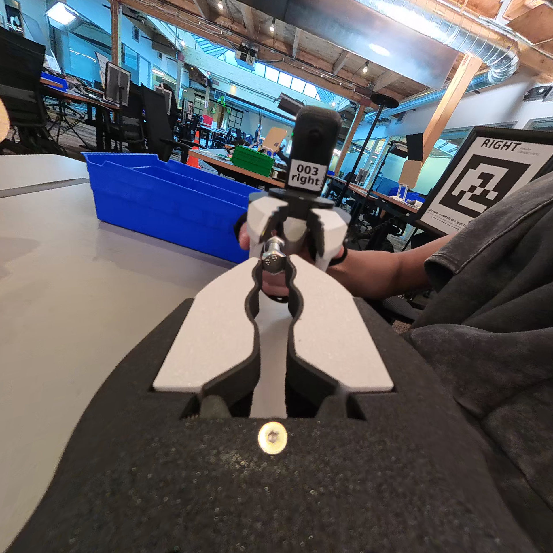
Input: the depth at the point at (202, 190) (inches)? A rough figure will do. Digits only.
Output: 22
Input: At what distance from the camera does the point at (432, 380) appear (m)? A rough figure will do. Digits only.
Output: 0.06
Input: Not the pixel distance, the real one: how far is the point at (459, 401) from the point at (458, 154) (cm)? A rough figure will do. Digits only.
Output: 78
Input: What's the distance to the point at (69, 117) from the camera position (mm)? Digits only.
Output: 3755
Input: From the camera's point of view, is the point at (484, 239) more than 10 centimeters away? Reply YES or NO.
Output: YES
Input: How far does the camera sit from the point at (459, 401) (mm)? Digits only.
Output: 246
